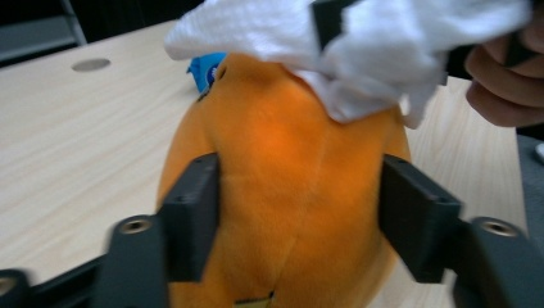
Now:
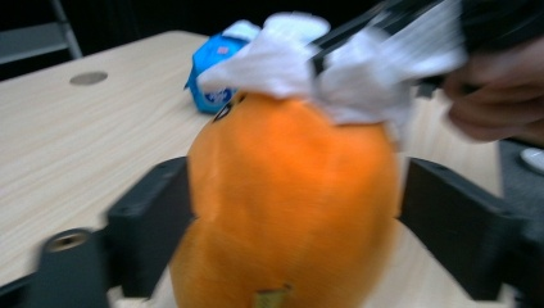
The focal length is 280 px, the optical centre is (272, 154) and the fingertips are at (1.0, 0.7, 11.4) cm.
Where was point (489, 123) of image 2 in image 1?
[520, 105]
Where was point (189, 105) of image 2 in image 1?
[192, 91]
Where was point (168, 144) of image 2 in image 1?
[170, 128]
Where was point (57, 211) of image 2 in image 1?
[54, 194]
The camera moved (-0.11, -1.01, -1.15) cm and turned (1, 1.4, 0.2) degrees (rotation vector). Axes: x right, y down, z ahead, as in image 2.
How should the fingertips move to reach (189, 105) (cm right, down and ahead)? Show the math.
In image 1: (192, 91)
Lens distortion: small
Corrected for the turn = (192, 91) rotated by (-1, -1.4, -0.2) degrees = (185, 96)
Disparity in y = 96 - 105 = -9 px, too small to triangulate
Depth ≈ 34.9 cm
Right of the camera = (x - centre x) · depth / focal length = (189 - 272) · 34.9 / 280 = -10.3 cm
Down from the camera = (y - centre y) · depth / focal length = (105 - 154) · 34.9 / 280 = -6.1 cm
From the fingertips = (right, down, depth) - fingertips = (-10.3, -6.1, 34.9) - (1.0, 0.7, 11.4) = (-11.3, -6.8, 23.5) cm
Would the fingertips close on that exact spot? no
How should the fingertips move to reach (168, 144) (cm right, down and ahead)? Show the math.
In image 1: (170, 128)
Lens distortion: small
Corrected for the turn = (170, 128) rotated by (-1, -1.4, -0.2) degrees = (162, 133)
Disparity in y = 133 - 144 = -11 px
Pixels from centre = 133 - 154 = -21 px
Depth = (focal length · move down - pixels from centre · move ahead) / disparity = (280 · (-1.01) - (-21) · (-1.15)) / (-11) = (-282.8 - 24.15) / (-11) = -306.95 / (-11) = 27.9 cm
Right of the camera = (x - centre x) · depth / focal length = (168 - 272) · 27.9 / 280 = -10.4 cm
Down from the camera = (y - centre y) · depth / focal length = (144 - 154) · 27.9 / 280 = -1.0 cm
From the fingertips = (right, down, depth) - fingertips = (-10.4, -1.0, 27.9) - (1.0, 0.7, 11.4) = (-11.4, -1.7, 16.5) cm
Would the fingertips close on that exact spot? no
